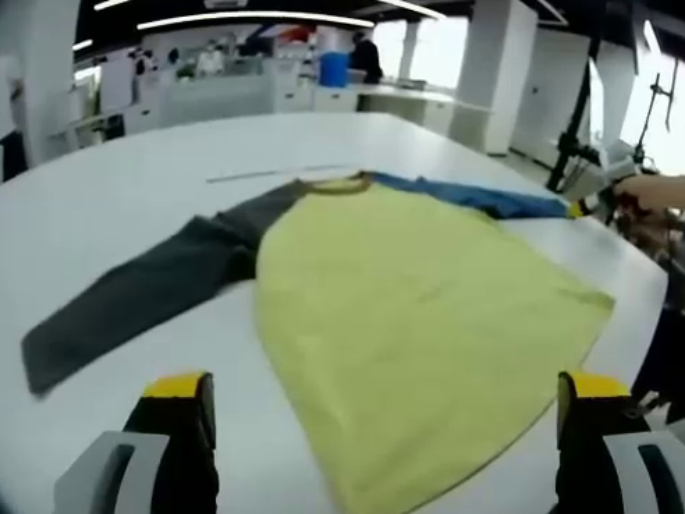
How far back from the lens is point column 386, row 130, in millimetres? Leave out the unit.
Answer: 858
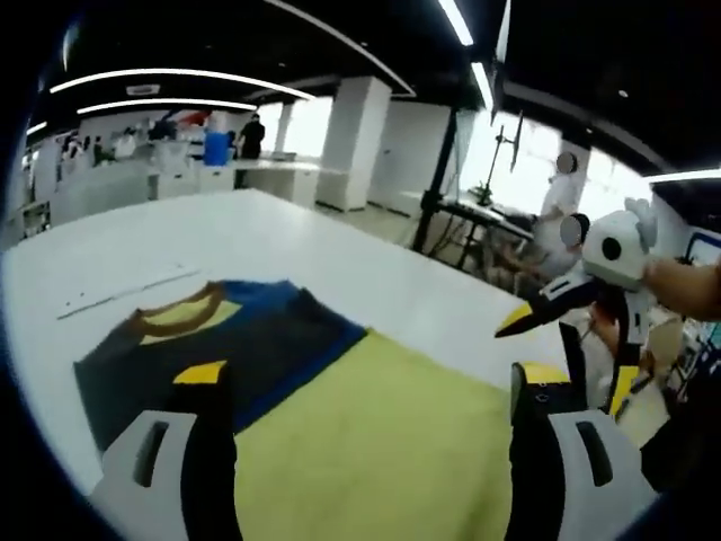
How far back from the lens is point column 385, row 227, in millimetres? Leave out the unit.
Answer: 3690
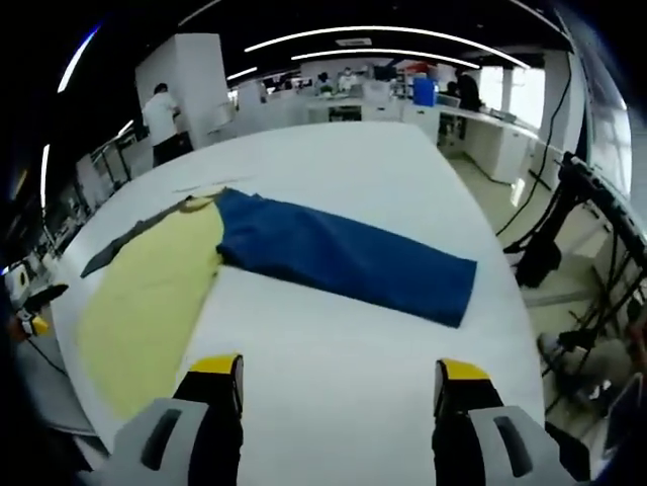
How far back from the lens is point column 312, row 282, in millimetres? Leave out the unit.
Answer: 201
